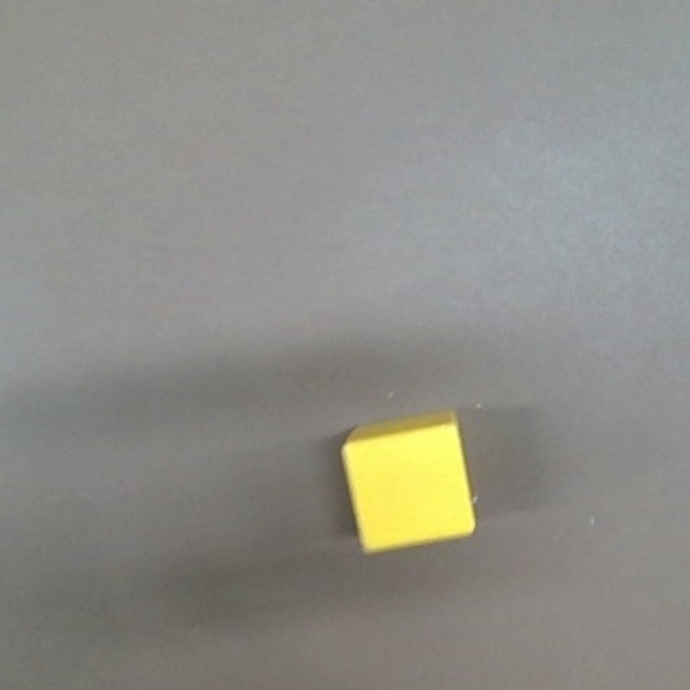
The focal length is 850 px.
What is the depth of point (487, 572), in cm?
42.6
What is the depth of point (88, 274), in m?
0.402
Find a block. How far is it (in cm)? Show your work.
Pixel: (406, 465)
Opposite edges: (396, 422), (420, 544)
Size in the image = sqrt((420 - 396)**2 + (544 - 422)**2) = 124 px
Actual size ~ 5.6 cm
Distance = focal length * actual size / size in the image = 850 * 5.6 / 124 = 38.4 cm
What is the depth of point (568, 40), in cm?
37.7
